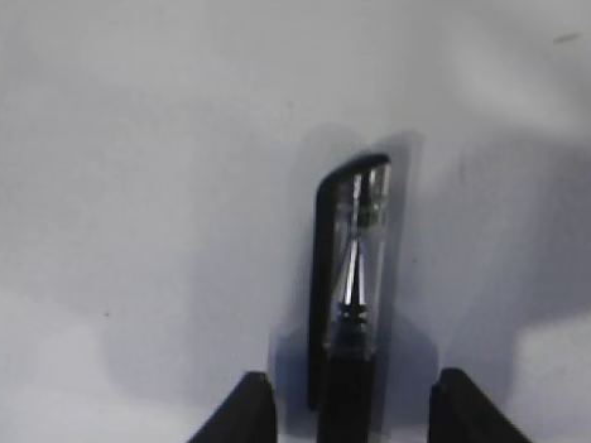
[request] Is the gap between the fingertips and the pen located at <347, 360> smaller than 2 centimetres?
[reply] yes
